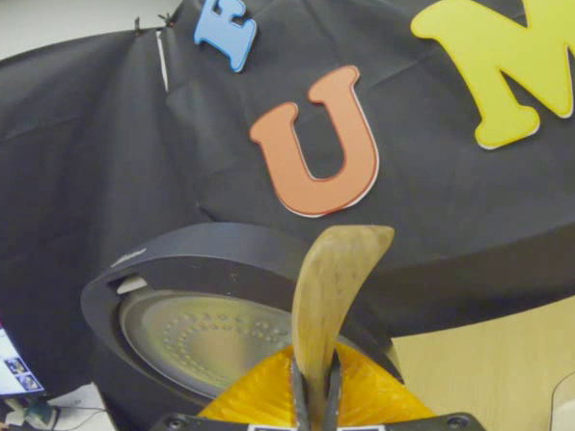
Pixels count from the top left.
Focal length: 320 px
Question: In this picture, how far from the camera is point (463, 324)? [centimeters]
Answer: 55.1

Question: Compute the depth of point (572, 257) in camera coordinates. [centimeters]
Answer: 39.2

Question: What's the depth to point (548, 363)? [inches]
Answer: 11.9

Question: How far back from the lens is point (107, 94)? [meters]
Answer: 0.880

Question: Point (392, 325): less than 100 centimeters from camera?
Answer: Yes.

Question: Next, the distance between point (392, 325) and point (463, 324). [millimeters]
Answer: 189

